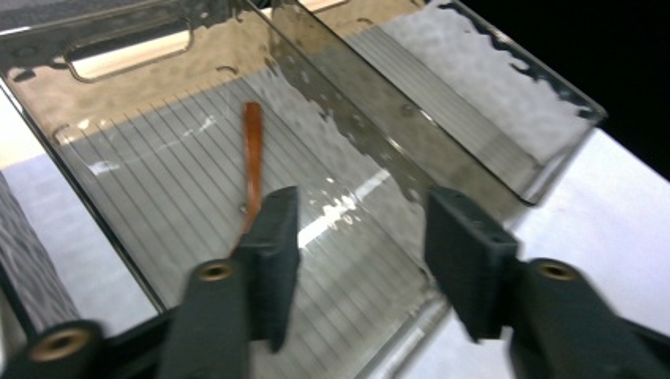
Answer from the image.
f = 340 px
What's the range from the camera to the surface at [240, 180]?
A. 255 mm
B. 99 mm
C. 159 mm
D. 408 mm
A
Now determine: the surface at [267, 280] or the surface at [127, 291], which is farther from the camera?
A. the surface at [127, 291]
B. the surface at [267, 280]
A
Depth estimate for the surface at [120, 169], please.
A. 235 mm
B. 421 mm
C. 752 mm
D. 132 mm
A
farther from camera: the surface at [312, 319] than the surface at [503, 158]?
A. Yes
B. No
B
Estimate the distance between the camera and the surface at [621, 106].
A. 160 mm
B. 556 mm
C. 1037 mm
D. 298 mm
B
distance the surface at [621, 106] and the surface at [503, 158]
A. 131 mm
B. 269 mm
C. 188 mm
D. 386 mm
D
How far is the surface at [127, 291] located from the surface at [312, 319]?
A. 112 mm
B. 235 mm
A
